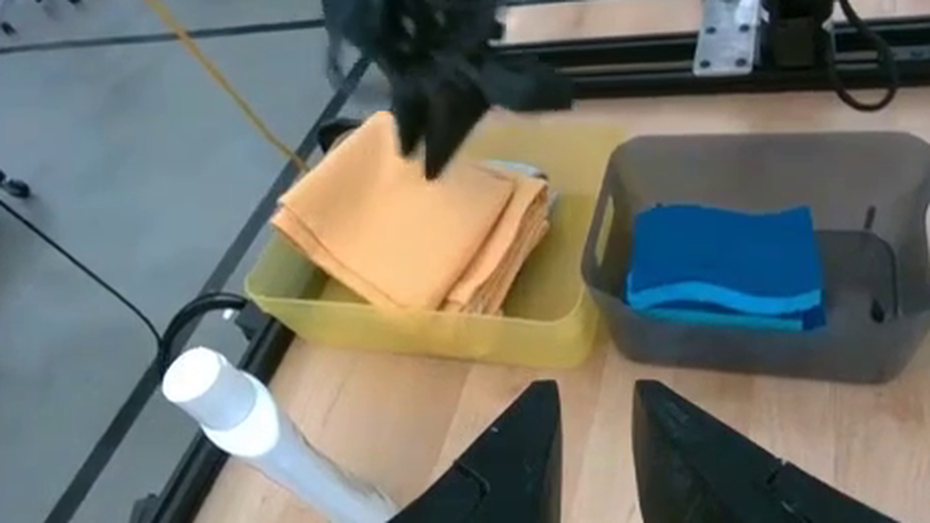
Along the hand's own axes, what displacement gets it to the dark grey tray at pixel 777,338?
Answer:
The TCP reaches the dark grey tray at pixel 777,338 after a tool-frame translation of 0.130 m right, 0.097 m down and 0.241 m forward.
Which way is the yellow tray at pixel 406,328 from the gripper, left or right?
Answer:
For the yellow tray at pixel 406,328, it's left.
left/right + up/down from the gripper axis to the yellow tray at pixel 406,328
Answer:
In the gripper's own frame, pointing the fingers straight at the yellow tray at pixel 406,328 calls for a shift of 0.094 m left and 0.122 m down.
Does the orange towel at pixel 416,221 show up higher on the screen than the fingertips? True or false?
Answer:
True.
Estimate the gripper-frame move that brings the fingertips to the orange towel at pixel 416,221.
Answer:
Using the gripper's own axes, the move from the fingertips to the orange towel at pixel 416,221 is 0.092 m left, 0.061 m down and 0.365 m forward.
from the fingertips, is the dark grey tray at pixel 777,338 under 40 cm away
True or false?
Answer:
True.
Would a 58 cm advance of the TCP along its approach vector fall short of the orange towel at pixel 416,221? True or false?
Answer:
False.
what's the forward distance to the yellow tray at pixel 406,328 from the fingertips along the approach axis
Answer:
0.311 m along the approach axis.
